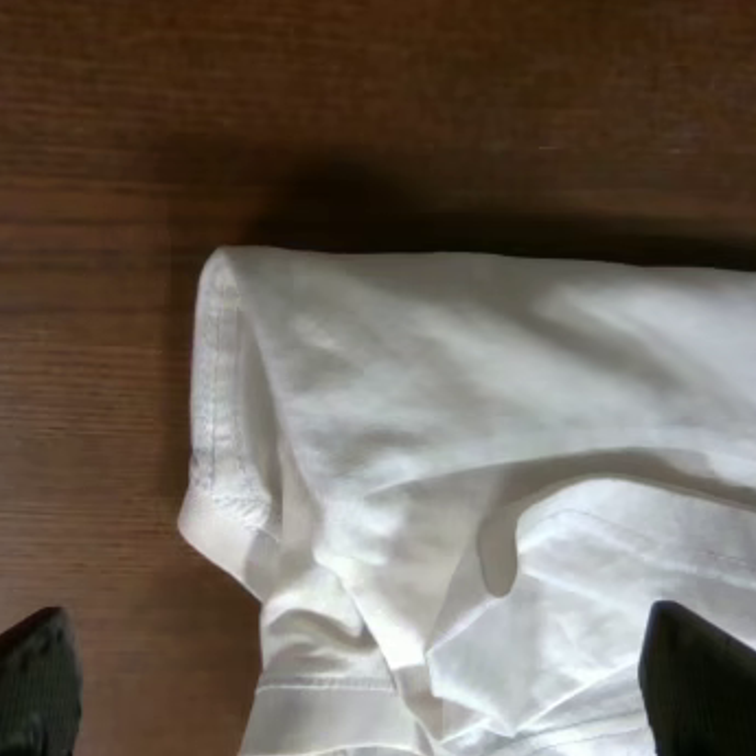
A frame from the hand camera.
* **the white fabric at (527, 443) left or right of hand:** right
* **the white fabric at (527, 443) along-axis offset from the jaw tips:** 8.5 cm
